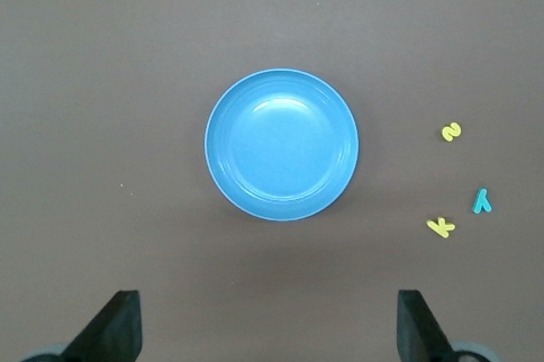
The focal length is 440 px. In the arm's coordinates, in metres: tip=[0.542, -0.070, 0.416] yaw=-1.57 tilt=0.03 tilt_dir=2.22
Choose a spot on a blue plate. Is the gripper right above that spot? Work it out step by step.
Blue plate: at (280, 136)
Spot straight below the gripper: (298, 148)
Error right in the image ≈ -0.024 m
Error up in the image ≈ 0.016 m
Image right, in the arm's axes = (cos(yaw), sin(yaw)) = (cos(-1.57), sin(-1.57)) = (0.001, -1.000)
Image up, in the arm's axes = (-sin(yaw), cos(yaw)) = (1.000, 0.001)
Move = error right × image right + error up × image up = -0.024 × (0.001, -1.000) + 0.016 × (1.000, 0.001) = (0.016, 0.024) m
New position = tip + move = (0.542, -0.070) + (0.016, 0.024) = (0.558, -0.046) m
Length of the move = √(0.016² + 0.024²) = 0.029 m
Lined up (within 0.02 m)? 0.029 ≥ 0.02, so no
